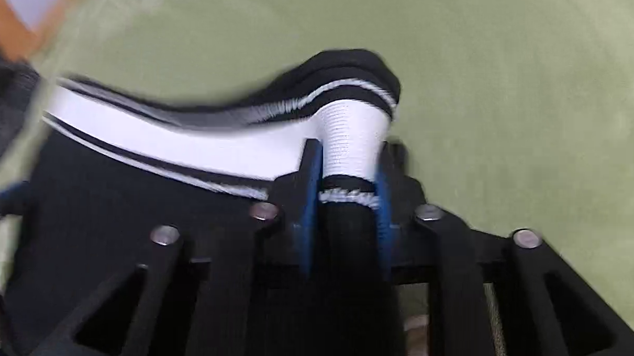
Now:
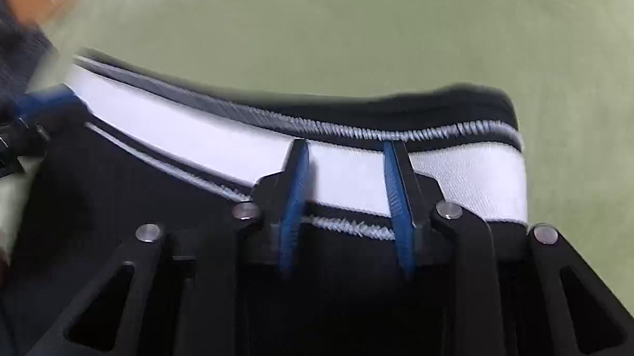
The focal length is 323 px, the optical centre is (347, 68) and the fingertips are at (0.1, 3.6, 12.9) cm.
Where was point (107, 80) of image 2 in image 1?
[91, 98]
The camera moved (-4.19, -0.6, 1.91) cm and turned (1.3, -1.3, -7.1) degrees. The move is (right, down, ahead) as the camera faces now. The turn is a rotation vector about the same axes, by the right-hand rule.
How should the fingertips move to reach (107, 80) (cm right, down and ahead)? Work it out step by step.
In image 1: (91, 98)
Lens distortion: too large to triangulate
Depth ≈ 19.8 cm
Right of the camera ≈ -18.5 cm
Down from the camera ≈ 0.9 cm
Offset = (right, down, depth) − fingertips = (-18.5, 0.9, 19.8) − (0.1, 3.6, 12.9) = (-18.6, -2.7, 6.9) cm
Would closing now pinch that exact spot? no
